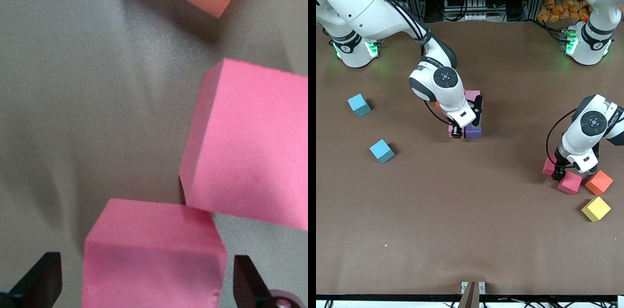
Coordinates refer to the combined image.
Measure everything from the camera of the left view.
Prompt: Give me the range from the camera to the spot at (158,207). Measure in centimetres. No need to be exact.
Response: 17

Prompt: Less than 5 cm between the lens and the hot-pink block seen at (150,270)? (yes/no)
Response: No

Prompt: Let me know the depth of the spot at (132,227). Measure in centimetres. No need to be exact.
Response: 14

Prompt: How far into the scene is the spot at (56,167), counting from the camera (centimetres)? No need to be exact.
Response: 18

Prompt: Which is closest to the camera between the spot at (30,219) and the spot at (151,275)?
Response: spot at (151,275)

